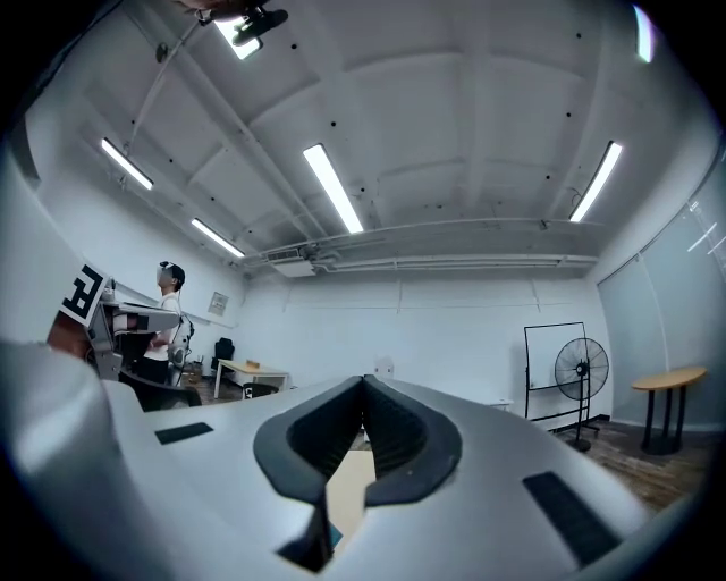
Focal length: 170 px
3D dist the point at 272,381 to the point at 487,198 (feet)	17
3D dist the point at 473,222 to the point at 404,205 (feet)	4
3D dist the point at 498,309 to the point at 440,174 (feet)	8
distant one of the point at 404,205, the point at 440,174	point at 404,205
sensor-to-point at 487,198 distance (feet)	8
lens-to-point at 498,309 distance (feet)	8
